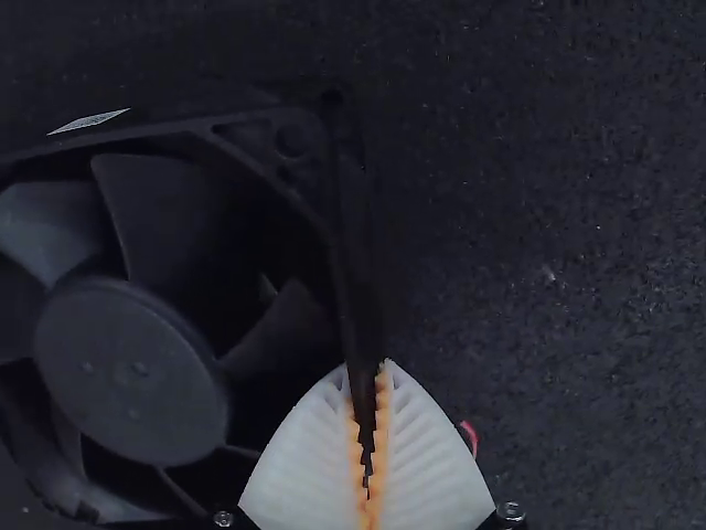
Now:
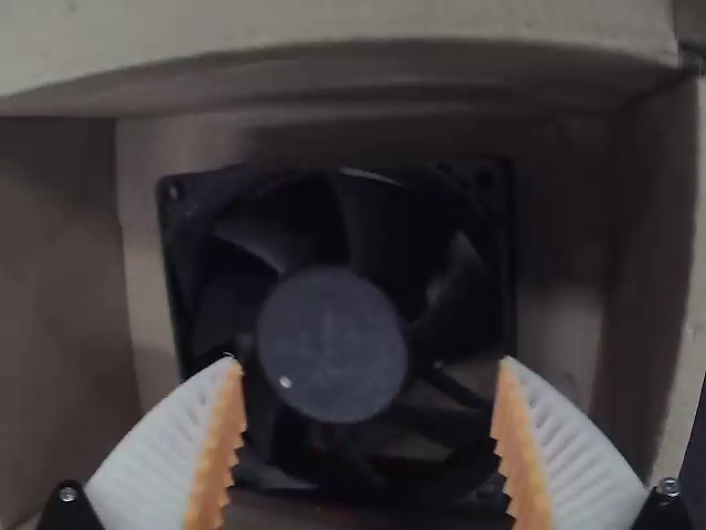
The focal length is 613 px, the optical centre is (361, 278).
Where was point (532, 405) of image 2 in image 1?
moved
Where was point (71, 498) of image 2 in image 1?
on the gripper
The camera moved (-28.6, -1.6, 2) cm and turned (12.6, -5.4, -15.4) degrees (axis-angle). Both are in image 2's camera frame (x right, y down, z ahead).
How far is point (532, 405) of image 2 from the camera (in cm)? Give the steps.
Match in image 1: it moved, so can't triangulate
Depth by eye ≈ 12.1 cm
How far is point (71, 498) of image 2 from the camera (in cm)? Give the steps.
Match in image 1: it moves with the camera, so can't triangulate
Depth by eye ≈ 8.8 cm
